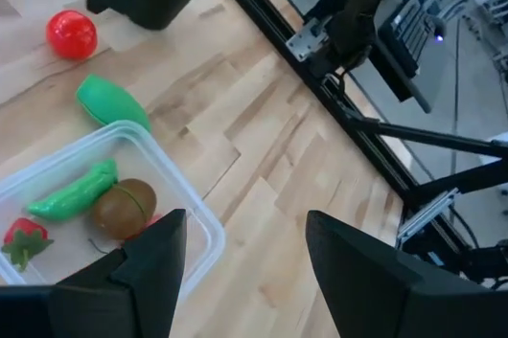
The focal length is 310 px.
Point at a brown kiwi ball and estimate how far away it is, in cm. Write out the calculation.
Location: (125, 209)
Opposite edges: (100, 231), (151, 187)
Span in the image = sqrt((151 - 100)^2 + (231 - 187)^2) = 67 px
True span ≈ 6.5 cm
Depth = focal length * true span / span in the image = 310 * 6.5 / 67 = 30.1 cm
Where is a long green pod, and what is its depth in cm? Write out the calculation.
Location: (74, 189)
Opposite edges: (70, 183), (86, 209)
Span in the image = sqrt((86 - 70)^2 + (209 - 183)^2) = 31 px
True span ≈ 2.9 cm
Depth = focal length * true span / span in the image = 310 * 2.9 / 31 = 29.0 cm
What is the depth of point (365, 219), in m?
0.598
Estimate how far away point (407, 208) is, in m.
0.710
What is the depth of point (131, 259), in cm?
6.9
